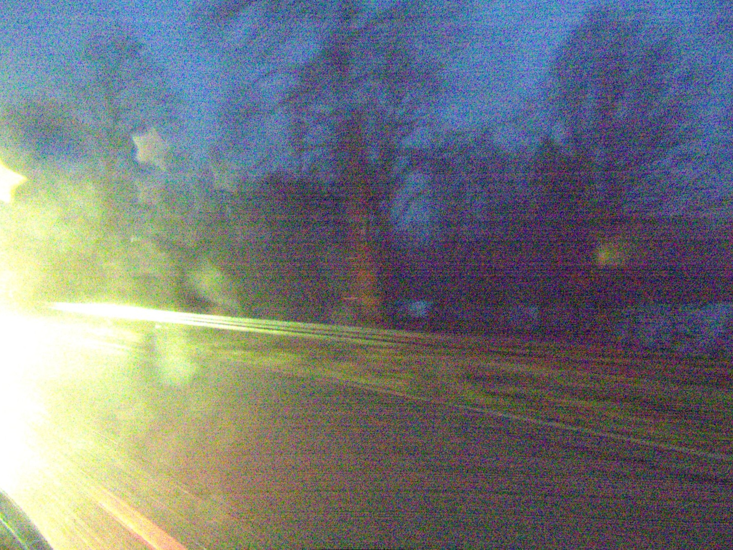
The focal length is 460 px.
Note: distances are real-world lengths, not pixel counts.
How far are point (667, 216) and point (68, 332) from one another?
38.0m

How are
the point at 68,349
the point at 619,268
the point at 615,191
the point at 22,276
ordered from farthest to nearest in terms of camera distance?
the point at 22,276
the point at 619,268
the point at 615,191
the point at 68,349

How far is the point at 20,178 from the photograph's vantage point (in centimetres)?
4873

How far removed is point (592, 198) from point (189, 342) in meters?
30.7

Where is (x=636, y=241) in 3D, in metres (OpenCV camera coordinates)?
(18.52, -2.25, 31.57)

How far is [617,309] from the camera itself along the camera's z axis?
32.6 m

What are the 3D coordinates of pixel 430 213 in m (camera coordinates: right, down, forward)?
(7.32, -6.83, 52.36)

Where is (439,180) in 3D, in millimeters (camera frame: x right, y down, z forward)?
(1948, -2442, 12160)

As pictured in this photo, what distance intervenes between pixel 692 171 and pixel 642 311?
11.8m

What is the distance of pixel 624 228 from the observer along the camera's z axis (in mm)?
31802

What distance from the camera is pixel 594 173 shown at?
32.6 metres

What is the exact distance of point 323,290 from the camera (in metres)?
55.0

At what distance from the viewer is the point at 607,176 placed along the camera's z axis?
3792 cm

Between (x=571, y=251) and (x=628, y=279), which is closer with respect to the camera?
(x=628, y=279)

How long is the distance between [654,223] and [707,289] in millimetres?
10662

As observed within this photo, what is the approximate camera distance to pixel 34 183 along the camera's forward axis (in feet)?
176

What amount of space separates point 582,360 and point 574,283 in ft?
20.0

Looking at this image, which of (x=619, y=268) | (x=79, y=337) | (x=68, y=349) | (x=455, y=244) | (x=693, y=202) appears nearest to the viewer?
(x=68, y=349)

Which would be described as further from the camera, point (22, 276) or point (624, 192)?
point (22, 276)

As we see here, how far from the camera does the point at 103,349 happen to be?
10.6 meters

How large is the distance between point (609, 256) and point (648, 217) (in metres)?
3.79

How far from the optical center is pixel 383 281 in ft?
128

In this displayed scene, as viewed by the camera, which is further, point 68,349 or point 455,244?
point 455,244
